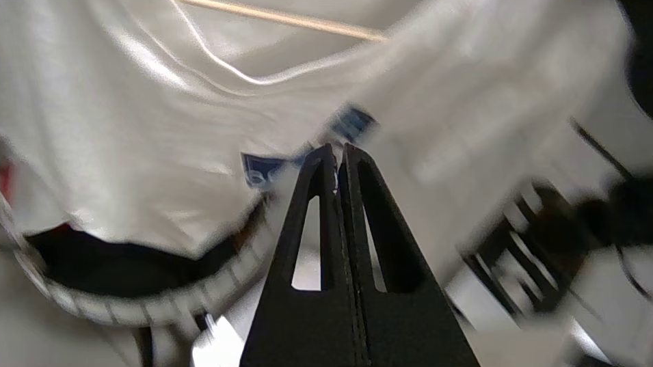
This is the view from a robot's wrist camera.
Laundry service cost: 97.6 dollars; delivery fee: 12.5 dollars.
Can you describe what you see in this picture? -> My black gripper is pointing at a shiny white sheet of material with blue patches, draped by a light-rimmed container with a dark inside, and the view is rather blurry.
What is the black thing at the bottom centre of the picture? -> My gripper's fingers
Report the depth value at the basket at (132, 308). -> About 60.4 cm
What's the distance from my viewpoint to pixel (120, 315)? -> About 59.9 cm
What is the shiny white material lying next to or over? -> It is draped over the edge of a round, light-rimmed container.
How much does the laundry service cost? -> 97.6 dollars
